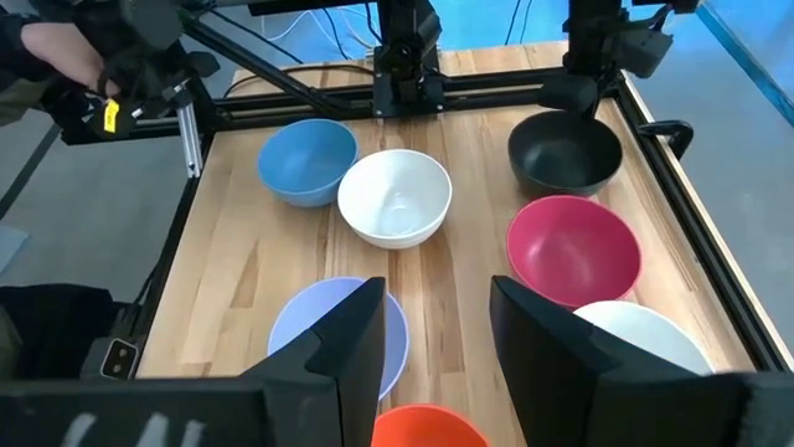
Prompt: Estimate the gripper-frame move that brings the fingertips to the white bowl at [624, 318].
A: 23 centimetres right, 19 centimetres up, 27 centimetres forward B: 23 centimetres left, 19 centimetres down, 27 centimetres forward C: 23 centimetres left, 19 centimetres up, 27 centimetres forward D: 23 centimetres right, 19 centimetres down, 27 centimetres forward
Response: D: 23 centimetres right, 19 centimetres down, 27 centimetres forward

